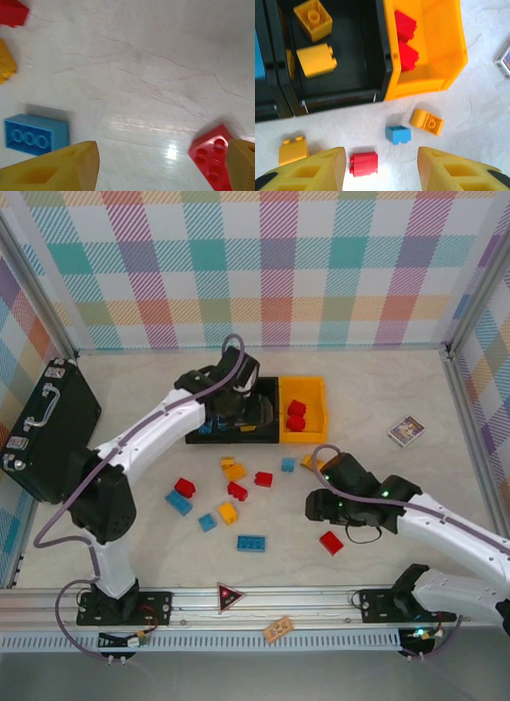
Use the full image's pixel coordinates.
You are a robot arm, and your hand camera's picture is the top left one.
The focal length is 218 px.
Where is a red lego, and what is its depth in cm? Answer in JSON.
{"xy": [213, 158], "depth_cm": 16.0}
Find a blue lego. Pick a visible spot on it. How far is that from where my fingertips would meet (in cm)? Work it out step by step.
Where the fingertips would meet: at (161, 152), depth ≈ 9.3 cm
Blue lego: at (36, 134), depth ≈ 21.3 cm
Ahead = object depth − fingertip depth = 21.3 − 9.3 = 12.0 cm
Right of the fingertips ≈ -12.2 cm
Down from the fingertips ≈ 2.8 cm
Straight-line distance = √(ahead² + right² + down²) = √(12.0² + (-12.2)² + 2.8²) = 17.3 cm
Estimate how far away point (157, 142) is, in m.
0.194
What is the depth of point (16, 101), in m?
0.244
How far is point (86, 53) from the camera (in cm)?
20.6
